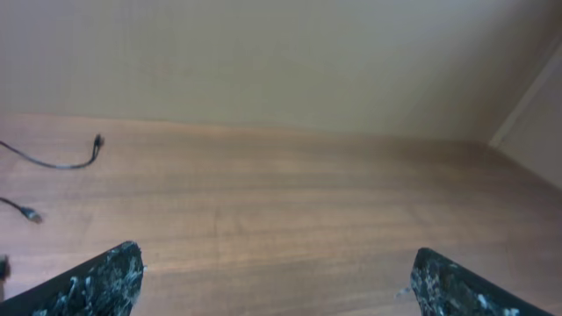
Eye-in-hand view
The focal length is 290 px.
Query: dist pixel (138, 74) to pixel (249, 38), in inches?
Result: Around 9.1 in
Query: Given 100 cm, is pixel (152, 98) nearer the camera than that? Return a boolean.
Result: True
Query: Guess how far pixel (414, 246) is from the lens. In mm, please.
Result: Around 468 mm
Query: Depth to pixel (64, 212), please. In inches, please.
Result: Around 14.7 in
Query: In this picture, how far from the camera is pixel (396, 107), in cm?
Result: Around 77.2 cm
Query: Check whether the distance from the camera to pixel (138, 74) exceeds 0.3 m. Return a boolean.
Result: True
